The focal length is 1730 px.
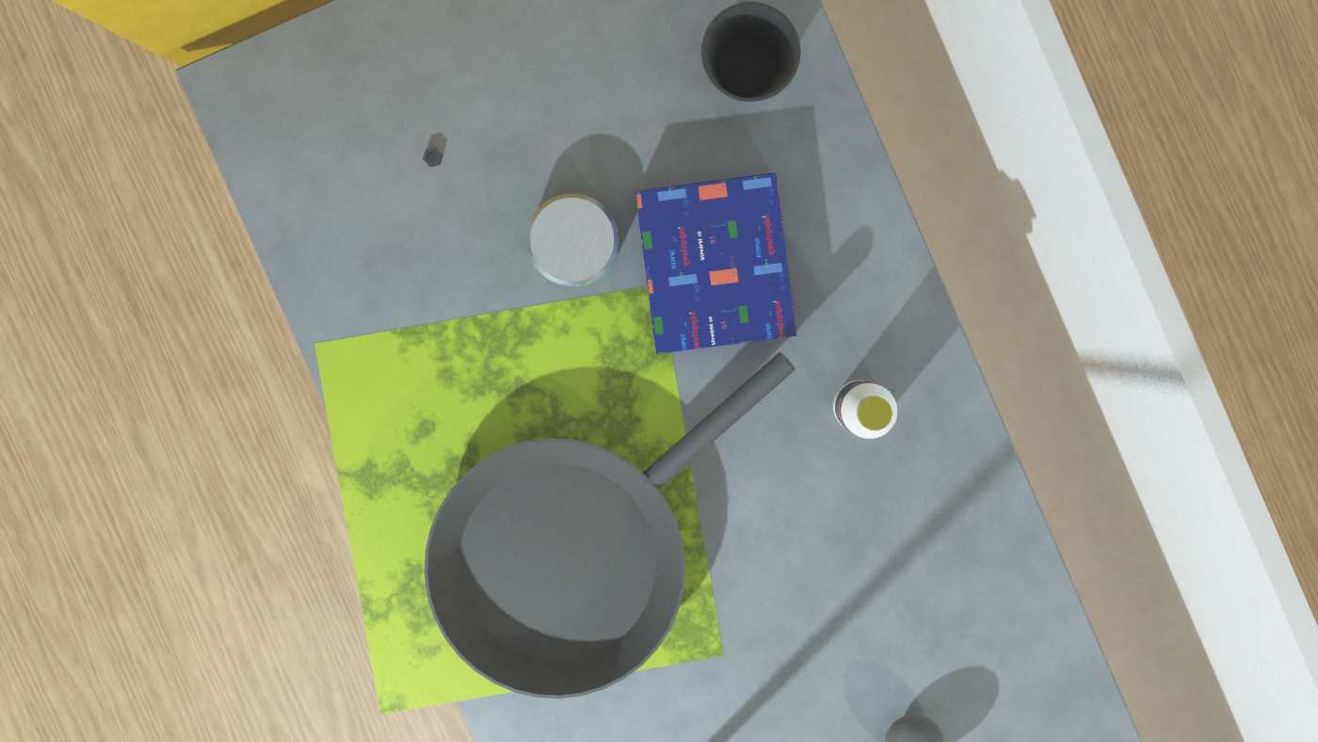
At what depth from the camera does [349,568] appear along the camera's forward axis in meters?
2.485

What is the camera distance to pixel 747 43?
5.301ft

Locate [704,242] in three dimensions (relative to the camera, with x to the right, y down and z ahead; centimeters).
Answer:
(4.2, -11.8, 158.9)

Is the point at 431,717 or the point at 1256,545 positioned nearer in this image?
the point at 1256,545

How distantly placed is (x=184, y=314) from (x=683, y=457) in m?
1.146

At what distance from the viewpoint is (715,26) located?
152.9cm

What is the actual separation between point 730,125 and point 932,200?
547 mm

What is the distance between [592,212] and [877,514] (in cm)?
39.0

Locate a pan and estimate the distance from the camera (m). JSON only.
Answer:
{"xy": [567, 556], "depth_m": 1.632}

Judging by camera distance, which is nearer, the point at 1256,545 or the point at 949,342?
the point at 1256,545

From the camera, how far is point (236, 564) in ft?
8.154

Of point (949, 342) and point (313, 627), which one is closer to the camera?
point (949, 342)

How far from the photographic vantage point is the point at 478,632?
5.334ft

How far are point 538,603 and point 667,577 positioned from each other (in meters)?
0.127

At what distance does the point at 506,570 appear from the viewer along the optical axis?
163.2 cm

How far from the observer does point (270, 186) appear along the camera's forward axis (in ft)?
5.333

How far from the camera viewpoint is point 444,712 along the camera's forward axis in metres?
2.491

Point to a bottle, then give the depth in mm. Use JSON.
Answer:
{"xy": [865, 409], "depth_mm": 1509}

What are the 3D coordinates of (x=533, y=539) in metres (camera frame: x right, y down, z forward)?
(-0.118, 0.158, 1.631)
